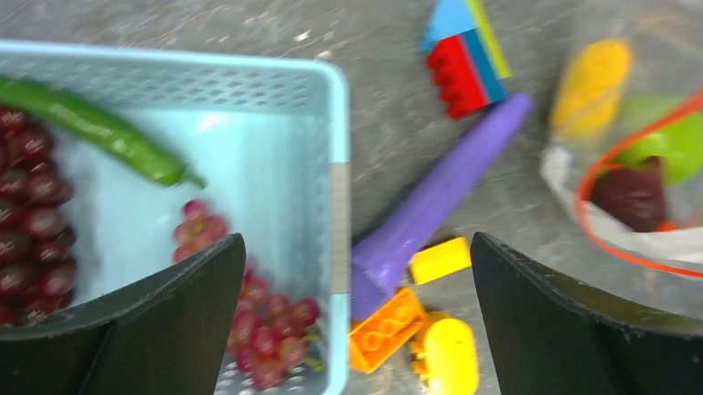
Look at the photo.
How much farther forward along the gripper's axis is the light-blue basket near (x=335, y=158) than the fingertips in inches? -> ~3.5 inches
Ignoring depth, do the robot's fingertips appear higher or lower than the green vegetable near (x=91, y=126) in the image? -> lower
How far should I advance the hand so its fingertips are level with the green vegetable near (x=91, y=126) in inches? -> ~4.6 inches
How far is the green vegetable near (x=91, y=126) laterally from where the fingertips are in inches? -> left by 6.9 inches
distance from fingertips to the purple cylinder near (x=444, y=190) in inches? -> ~6.7 inches
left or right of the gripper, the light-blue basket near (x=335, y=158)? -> left
